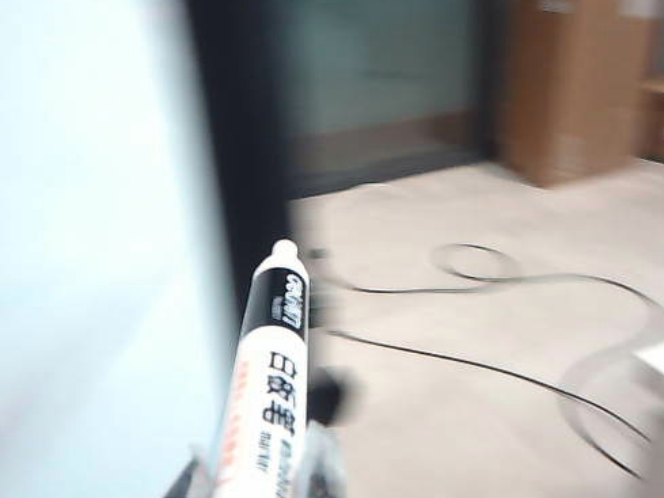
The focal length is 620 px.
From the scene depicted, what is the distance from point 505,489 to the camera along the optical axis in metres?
1.31

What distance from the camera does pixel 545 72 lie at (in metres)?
2.69

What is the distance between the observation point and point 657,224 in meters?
2.48

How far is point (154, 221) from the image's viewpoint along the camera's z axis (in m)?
0.22

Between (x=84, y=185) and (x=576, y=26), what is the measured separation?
271.0cm

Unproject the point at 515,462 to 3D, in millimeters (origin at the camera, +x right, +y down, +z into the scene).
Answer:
(396, 461, 1373)

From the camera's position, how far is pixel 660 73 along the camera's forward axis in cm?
316.4

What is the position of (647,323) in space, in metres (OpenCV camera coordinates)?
(0.920, 0.217, 1.855)

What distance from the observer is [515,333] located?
5.961 ft

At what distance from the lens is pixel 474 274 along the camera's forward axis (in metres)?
2.13

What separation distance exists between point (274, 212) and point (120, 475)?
0.13 metres

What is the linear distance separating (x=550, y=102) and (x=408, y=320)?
4.579ft

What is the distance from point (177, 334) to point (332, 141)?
2.51m

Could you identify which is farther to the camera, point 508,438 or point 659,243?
point 659,243

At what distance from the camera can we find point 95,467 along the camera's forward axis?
0.824ft

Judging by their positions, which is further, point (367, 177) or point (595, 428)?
point (367, 177)

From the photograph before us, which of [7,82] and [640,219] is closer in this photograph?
[7,82]
